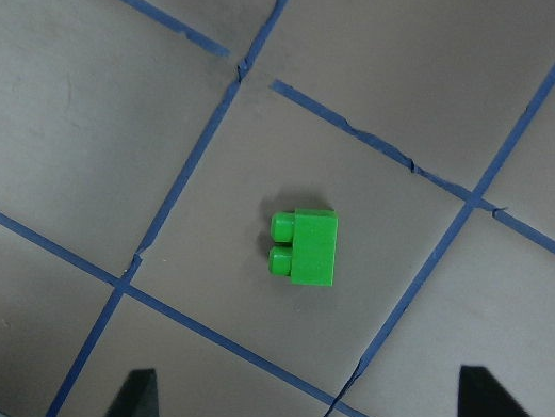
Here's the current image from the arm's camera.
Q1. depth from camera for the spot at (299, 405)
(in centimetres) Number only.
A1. 49.6

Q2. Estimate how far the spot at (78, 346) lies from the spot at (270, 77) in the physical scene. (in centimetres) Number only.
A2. 32.2

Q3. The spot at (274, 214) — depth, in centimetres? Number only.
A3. 45.9

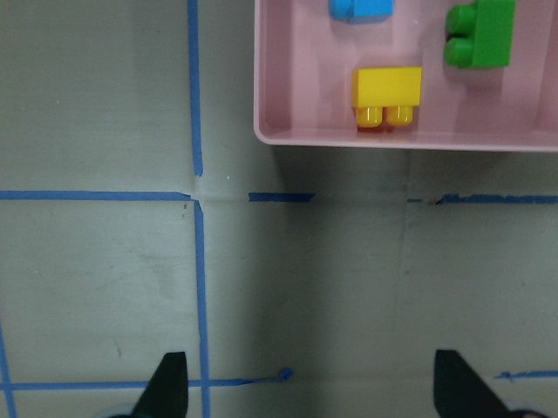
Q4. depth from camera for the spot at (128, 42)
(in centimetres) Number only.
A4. 40.7

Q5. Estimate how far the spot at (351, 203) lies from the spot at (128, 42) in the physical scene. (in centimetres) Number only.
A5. 28.9

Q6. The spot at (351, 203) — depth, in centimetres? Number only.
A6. 46.0

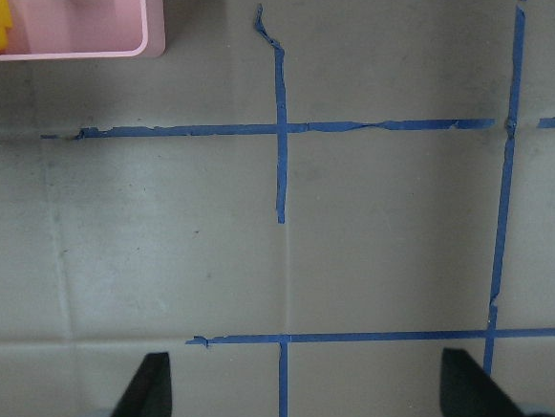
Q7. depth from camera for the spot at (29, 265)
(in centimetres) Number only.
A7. 48.8

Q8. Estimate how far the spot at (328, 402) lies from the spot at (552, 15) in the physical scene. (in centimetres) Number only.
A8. 48.0

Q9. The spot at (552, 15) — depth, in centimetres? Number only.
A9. 43.6

